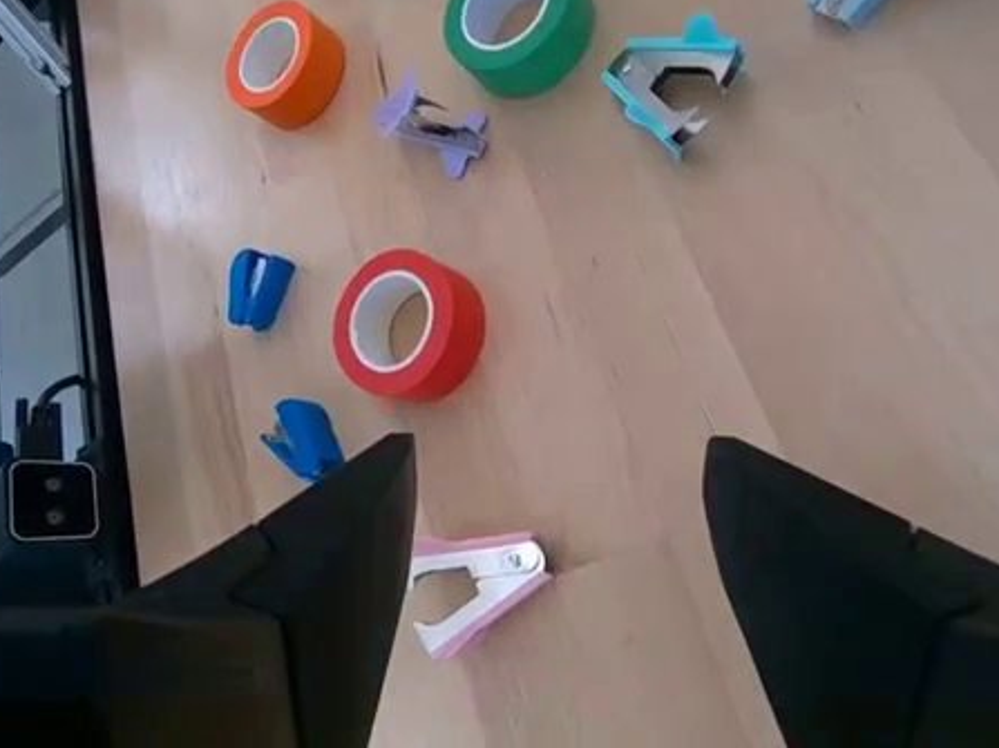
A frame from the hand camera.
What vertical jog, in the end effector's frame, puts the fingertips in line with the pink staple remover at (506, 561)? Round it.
down by 4 inches

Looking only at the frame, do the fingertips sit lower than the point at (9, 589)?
no

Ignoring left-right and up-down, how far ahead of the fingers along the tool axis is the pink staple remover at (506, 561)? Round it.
approx. 5 inches

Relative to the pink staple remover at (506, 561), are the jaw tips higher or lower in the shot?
higher

